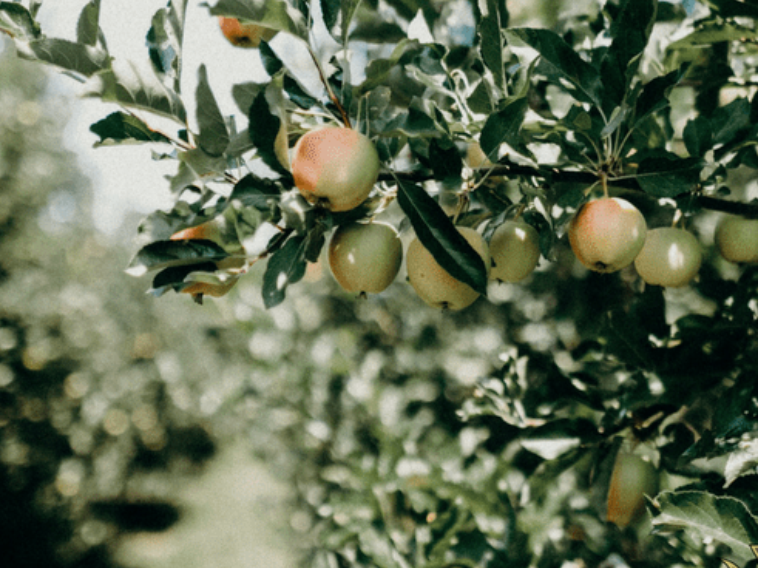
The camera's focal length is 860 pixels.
The range from the camera to the unripe apple near column 335, row 167 is 52.6 cm.
The scene depth at pixel column 530, row 230 is 62.9 cm.
The unripe apple near column 335, row 167 and pixel column 596, row 101 are 18.6 cm apart.
